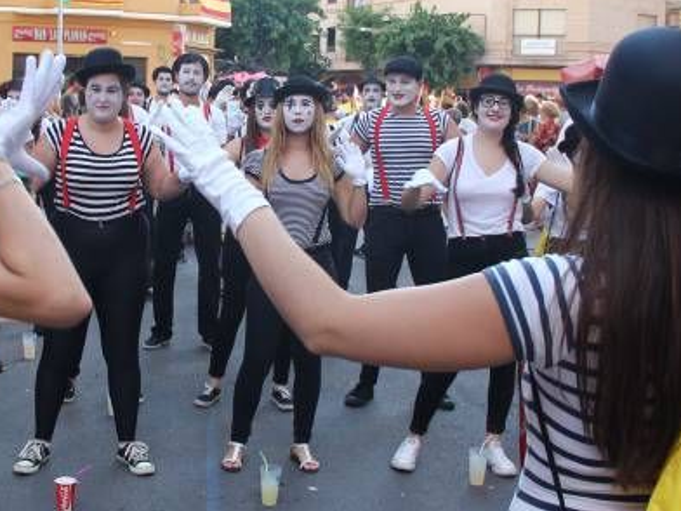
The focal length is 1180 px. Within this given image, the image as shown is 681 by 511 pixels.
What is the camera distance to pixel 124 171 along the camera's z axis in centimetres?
621

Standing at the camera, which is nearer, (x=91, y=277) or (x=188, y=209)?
(x=91, y=277)

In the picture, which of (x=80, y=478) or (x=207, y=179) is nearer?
(x=207, y=179)

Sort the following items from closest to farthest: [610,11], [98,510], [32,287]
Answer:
[32,287], [98,510], [610,11]

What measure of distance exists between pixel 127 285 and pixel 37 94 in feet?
12.8

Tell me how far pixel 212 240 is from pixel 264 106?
1.53 metres

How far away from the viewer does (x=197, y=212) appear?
30.7 feet

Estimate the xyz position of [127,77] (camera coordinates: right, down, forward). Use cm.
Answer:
(-118, -99, 647)

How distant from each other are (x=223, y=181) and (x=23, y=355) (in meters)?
6.83

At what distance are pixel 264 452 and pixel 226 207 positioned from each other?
15.1 feet

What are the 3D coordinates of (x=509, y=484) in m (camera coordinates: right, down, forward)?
(0.87, 1.18, 6.27)

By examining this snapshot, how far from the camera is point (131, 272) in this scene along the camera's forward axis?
6.18 metres

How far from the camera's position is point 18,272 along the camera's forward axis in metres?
1.92

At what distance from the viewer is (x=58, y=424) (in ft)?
22.3

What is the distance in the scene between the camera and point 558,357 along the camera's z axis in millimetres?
2013

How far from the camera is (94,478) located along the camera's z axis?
19.4 feet

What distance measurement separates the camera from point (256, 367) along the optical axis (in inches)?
242

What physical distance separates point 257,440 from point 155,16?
39.9 metres

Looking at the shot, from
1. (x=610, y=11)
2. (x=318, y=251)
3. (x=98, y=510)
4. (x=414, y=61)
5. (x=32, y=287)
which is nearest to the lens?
(x=32, y=287)

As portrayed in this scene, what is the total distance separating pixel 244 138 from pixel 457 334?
5.96 meters

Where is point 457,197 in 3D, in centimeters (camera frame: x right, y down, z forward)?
(65, -33, 672)

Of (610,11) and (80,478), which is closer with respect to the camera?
(80,478)

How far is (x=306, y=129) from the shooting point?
262 inches
